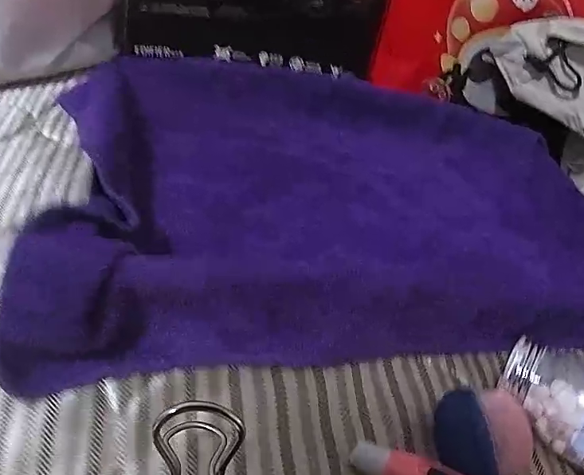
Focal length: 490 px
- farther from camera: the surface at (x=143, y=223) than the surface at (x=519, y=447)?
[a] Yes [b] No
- [a] Yes
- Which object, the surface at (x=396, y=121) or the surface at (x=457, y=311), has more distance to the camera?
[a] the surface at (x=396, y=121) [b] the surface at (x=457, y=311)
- [a] the surface at (x=396, y=121)
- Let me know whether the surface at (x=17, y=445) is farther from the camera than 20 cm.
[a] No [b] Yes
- [a] No
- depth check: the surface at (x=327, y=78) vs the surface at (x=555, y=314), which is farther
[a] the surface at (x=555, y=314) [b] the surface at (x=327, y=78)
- [b] the surface at (x=327, y=78)
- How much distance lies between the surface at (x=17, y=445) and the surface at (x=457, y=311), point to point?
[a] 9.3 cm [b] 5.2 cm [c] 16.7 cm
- [c] 16.7 cm
